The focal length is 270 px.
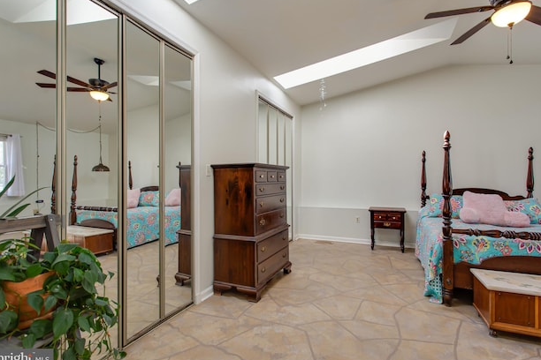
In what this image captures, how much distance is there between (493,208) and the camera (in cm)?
328

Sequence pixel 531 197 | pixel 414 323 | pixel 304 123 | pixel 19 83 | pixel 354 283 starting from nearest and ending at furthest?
1. pixel 19 83
2. pixel 414 323
3. pixel 354 283
4. pixel 531 197
5. pixel 304 123

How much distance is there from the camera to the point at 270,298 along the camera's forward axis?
2.57m

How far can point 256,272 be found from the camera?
8.27 feet

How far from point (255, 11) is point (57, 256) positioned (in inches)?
91.9

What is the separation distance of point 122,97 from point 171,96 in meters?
0.46

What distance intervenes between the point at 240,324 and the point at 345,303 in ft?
3.27

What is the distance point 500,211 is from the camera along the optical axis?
322 cm

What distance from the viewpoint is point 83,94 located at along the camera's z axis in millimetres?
1635

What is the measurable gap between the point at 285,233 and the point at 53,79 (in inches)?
98.3

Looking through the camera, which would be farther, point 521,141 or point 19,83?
point 521,141

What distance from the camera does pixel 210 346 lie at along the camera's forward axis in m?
1.83

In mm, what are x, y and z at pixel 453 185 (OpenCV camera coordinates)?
(2901, 92, 4171)

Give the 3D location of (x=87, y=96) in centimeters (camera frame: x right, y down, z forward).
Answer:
(-112, -51, 166)

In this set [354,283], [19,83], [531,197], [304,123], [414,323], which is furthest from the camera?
[304,123]

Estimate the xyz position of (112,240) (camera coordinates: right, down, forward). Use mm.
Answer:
(-1050, 405, 1802)

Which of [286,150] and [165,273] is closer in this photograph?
[165,273]

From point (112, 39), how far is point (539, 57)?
203 inches

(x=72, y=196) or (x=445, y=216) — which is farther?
(x=445, y=216)

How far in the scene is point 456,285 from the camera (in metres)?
2.41

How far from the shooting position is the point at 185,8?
7.47 feet

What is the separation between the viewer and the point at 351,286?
2856mm

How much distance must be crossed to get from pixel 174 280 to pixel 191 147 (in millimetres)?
1150
